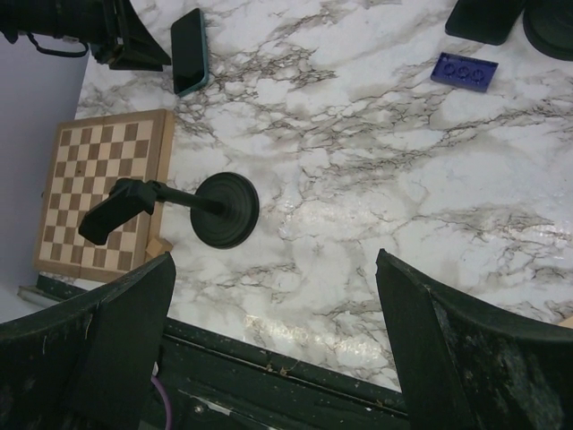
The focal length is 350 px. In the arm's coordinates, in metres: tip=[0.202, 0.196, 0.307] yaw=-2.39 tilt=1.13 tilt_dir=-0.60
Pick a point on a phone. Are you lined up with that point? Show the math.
Phone: at (484, 21)
Going straight down, the gripper lands at: (392, 279)
Gap right in the picture: about 0.128 m
Gap up in the picture: about 0.288 m
Picture right, in the arm's axes = (cos(yaw), sin(yaw)) = (cos(-2.39), sin(-2.39)) = (-0.731, -0.683)
Picture up, in the arm's axes = (-sin(yaw), cos(yaw)) = (0.683, -0.731)
Move = gap right * picture right + gap up * picture up = 0.128 * (-0.731, -0.683) + 0.288 * (0.683, -0.731) = (0.103, -0.298) m
Target = tip + move = (0.202, 0.196) + (0.103, -0.298) = (0.305, -0.102) m
Length of the move = sqrt(0.103^2 + (-0.298)^2) = 0.315 m
Lined up (within 0.02 m)? 0.315 >= 0.02, so no
